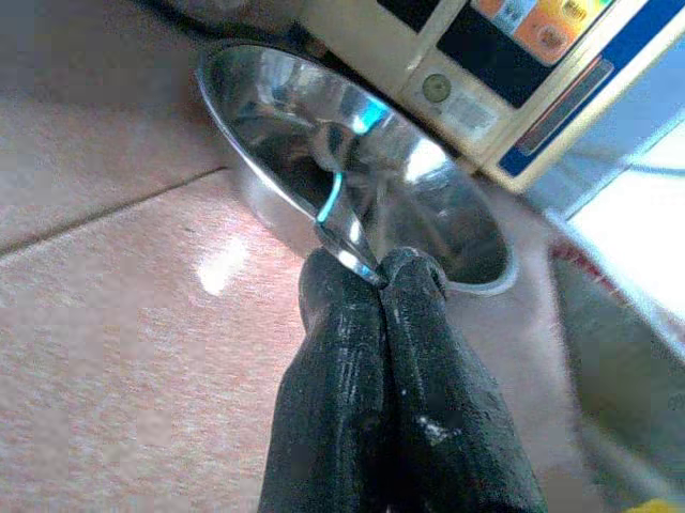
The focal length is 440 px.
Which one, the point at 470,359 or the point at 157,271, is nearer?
the point at 470,359

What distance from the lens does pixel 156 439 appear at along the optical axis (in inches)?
3.80

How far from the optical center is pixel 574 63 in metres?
0.27

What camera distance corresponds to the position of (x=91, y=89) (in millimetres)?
162

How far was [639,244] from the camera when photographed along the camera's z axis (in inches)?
17.92

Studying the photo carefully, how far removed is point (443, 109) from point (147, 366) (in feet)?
0.88

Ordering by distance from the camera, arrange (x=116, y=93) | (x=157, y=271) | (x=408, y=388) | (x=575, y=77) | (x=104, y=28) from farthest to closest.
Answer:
(x=575, y=77), (x=104, y=28), (x=116, y=93), (x=157, y=271), (x=408, y=388)

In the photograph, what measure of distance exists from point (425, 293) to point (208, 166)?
12.2cm

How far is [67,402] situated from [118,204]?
0.06 meters

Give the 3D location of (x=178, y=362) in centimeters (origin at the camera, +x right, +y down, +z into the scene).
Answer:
(-4.3, 2.7, 11.1)

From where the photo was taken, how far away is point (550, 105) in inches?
11.24

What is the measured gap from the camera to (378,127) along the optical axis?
0.828ft

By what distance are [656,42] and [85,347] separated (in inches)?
13.04

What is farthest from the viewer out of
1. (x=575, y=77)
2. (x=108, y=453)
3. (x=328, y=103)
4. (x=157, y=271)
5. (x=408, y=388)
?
(x=575, y=77)

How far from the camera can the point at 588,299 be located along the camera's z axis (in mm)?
402

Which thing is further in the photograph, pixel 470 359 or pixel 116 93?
pixel 116 93

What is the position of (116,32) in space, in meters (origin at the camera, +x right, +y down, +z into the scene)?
(-0.107, -0.106, 0.198)

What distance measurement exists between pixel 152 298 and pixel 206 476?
0.161 feet

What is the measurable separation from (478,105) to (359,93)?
10.0 cm

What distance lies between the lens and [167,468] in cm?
9.4

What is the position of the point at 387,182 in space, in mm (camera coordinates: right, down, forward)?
(25, -43, 247)

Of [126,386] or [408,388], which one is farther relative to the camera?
[126,386]

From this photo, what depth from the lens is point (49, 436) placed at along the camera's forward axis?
0.282 ft
